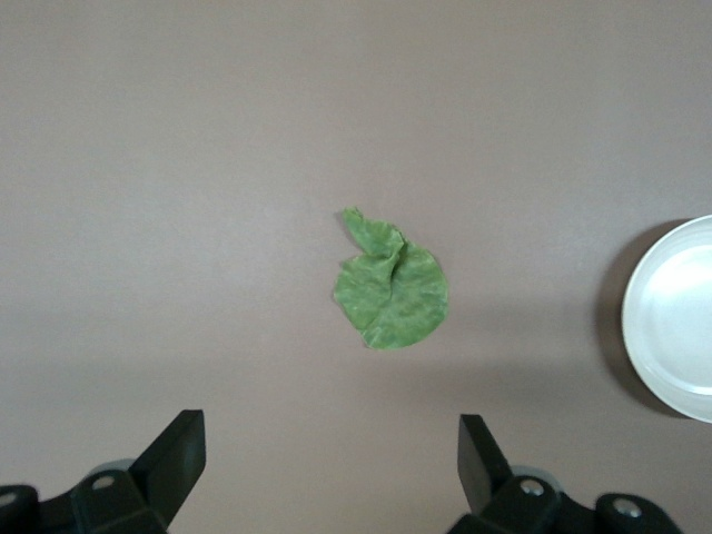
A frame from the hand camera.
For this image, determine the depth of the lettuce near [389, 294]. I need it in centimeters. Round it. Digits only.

43

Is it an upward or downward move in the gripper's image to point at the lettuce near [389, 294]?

up

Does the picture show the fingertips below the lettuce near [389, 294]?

yes

